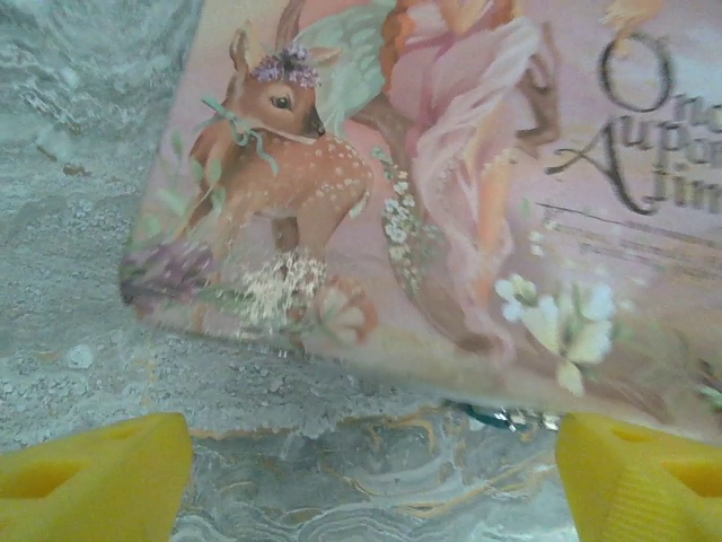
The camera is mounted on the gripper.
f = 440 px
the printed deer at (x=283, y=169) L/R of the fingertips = left
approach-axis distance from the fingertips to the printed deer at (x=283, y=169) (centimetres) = 5.1
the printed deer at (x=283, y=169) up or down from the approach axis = up
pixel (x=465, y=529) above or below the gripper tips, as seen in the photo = below
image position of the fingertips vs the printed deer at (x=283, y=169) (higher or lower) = lower
